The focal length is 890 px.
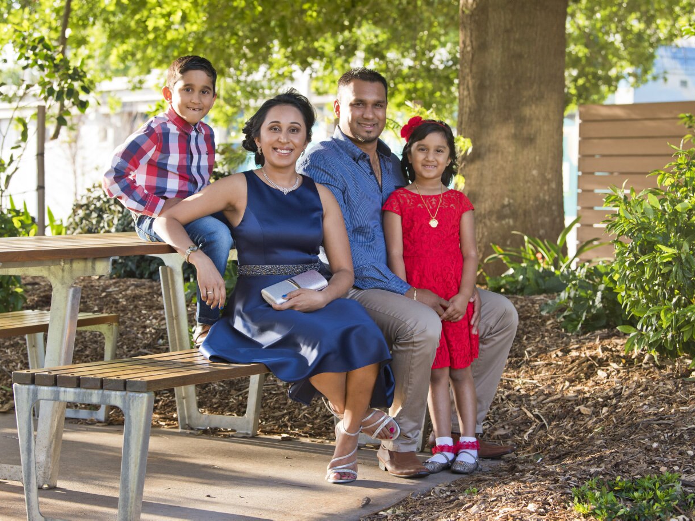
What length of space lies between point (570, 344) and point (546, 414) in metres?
0.90

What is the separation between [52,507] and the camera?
336 centimetres

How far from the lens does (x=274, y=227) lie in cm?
378

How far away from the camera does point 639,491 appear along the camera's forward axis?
305 cm

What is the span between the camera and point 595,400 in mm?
4486

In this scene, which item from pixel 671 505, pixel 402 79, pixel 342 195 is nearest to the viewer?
pixel 671 505

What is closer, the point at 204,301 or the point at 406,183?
the point at 204,301

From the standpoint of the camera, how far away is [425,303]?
13.3ft

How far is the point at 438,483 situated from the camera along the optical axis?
3.75 m

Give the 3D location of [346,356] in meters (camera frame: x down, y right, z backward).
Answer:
(0.38, 0.00, -3.48)

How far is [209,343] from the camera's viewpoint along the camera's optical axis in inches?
141

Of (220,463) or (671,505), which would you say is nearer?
(671,505)

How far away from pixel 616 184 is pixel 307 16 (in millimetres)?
4423

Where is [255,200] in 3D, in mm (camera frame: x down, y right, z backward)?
(-254, -393, -3793)

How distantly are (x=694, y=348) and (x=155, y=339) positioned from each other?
337 centimetres

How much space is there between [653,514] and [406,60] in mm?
13402

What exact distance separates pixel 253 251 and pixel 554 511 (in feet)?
5.28

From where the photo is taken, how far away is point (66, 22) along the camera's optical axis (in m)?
9.09

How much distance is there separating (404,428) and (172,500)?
1.05 metres

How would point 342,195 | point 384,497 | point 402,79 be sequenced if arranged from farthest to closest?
point 402,79 > point 342,195 > point 384,497

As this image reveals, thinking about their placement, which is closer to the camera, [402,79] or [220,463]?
[220,463]

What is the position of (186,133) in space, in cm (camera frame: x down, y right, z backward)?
(-62, -79, -438)

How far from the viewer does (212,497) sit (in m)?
3.54
